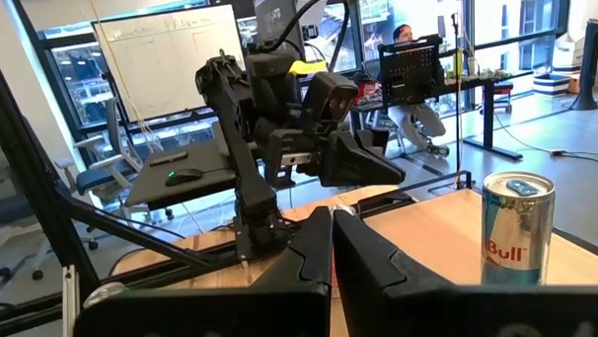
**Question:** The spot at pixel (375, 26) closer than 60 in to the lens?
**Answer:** no

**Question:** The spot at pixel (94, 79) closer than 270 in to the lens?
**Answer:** yes

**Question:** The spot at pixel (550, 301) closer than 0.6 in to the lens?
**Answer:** no

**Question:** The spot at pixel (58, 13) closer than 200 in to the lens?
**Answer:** yes

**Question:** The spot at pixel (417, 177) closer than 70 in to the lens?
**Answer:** no

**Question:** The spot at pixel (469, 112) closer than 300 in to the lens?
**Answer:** yes

